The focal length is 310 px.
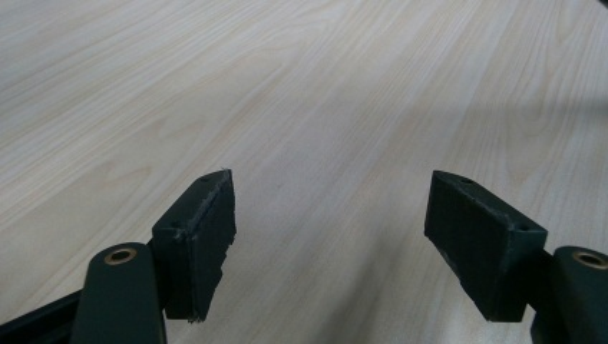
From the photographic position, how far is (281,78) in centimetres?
21.4

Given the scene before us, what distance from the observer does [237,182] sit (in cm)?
16.4

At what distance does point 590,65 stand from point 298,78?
0.207m

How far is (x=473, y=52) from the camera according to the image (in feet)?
0.753

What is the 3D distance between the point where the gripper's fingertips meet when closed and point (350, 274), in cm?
4.5

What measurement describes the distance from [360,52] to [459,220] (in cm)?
17.6

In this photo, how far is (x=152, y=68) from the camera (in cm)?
22.2

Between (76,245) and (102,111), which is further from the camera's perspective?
(102,111)

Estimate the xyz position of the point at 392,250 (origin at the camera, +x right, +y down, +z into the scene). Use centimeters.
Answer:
(4.0, 3.6, 14.3)

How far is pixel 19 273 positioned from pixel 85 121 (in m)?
0.094

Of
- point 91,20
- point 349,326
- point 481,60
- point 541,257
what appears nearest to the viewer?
point 541,257

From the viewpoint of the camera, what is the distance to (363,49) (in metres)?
0.232

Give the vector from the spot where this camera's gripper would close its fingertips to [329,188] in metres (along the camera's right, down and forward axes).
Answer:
(0.003, 0.001, 0.049)

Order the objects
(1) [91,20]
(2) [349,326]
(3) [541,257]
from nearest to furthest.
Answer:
1. (3) [541,257]
2. (2) [349,326]
3. (1) [91,20]

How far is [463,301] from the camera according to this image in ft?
0.425

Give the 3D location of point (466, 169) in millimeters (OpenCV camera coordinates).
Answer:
(88, -1, 168)

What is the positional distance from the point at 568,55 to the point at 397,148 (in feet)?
0.546

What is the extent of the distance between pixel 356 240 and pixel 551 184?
110 millimetres

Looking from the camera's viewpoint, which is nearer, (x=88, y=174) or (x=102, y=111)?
(x=88, y=174)

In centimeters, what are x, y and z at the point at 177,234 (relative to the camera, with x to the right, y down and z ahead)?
(-2.8, 1.4, 6.8)

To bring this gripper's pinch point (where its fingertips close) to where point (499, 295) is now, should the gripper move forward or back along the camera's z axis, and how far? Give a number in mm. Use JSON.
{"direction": "back", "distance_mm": 40}

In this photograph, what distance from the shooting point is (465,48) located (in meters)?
0.233

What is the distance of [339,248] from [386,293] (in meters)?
0.027

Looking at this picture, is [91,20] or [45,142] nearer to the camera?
[45,142]

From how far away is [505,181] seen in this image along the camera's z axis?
6.43 inches

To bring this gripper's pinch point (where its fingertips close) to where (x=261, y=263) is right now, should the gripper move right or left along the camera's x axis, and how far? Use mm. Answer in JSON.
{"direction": "left", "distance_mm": 29}

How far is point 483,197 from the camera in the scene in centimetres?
8.4
